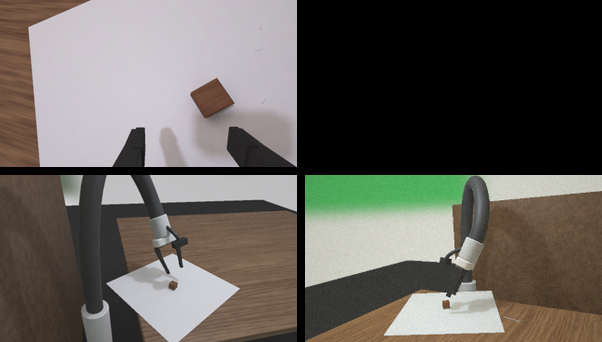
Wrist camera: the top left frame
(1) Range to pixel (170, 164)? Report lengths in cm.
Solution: ~16.2 centimetres
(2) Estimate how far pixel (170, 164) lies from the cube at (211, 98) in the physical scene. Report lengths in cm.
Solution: ~7.9 centimetres
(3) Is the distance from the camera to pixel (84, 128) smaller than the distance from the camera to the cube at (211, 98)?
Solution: No
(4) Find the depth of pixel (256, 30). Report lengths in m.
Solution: ~0.168 metres
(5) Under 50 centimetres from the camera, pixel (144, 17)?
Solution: Yes
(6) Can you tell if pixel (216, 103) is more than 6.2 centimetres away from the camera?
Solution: Yes
